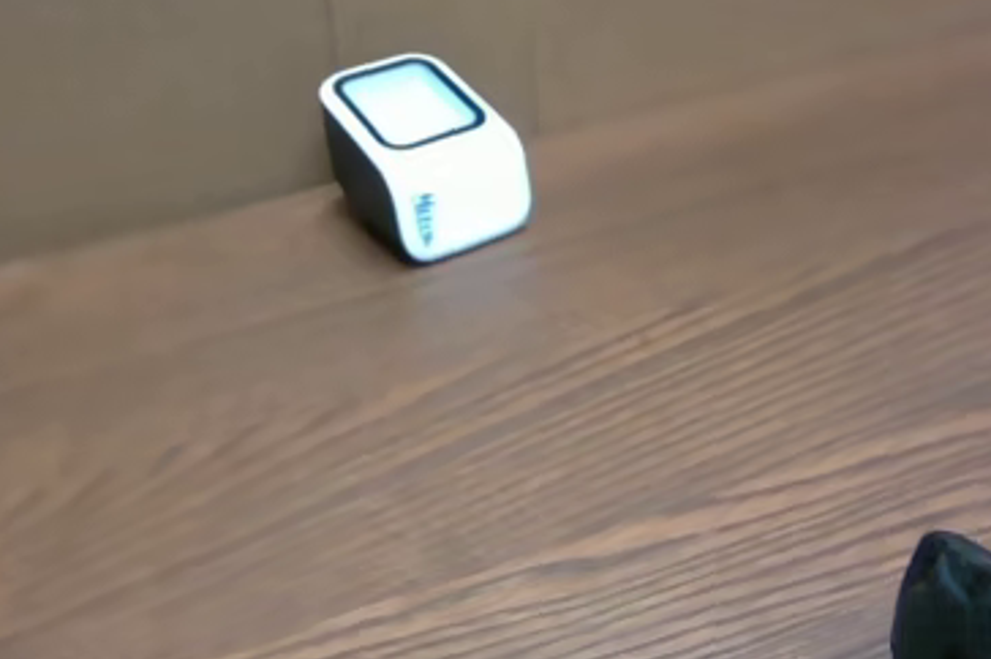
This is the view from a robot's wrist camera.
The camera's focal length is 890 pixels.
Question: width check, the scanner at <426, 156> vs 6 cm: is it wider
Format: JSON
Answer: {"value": true}

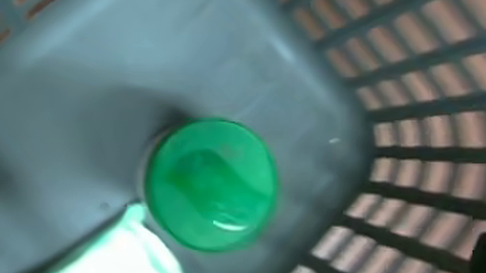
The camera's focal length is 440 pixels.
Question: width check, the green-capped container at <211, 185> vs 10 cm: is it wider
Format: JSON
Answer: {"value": false}

